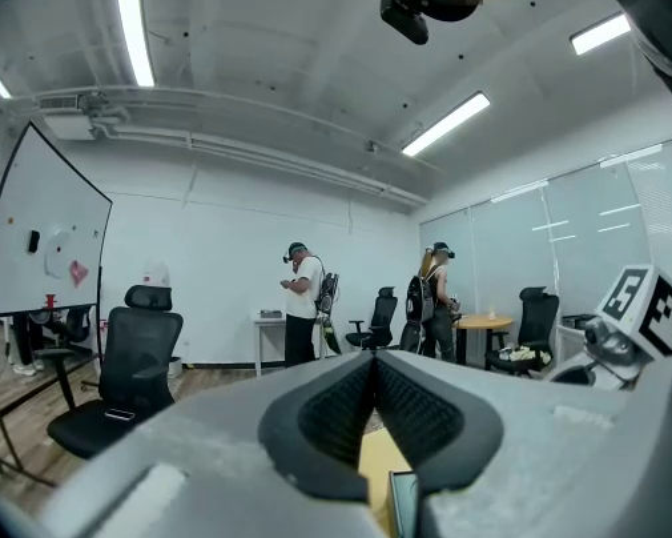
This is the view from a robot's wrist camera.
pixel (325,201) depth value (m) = 2.95
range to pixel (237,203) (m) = 2.45
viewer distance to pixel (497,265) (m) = 2.03
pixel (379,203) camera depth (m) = 3.36
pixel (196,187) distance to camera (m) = 2.25
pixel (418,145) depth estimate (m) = 1.93
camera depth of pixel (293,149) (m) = 2.76
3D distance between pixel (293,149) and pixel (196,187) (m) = 1.48
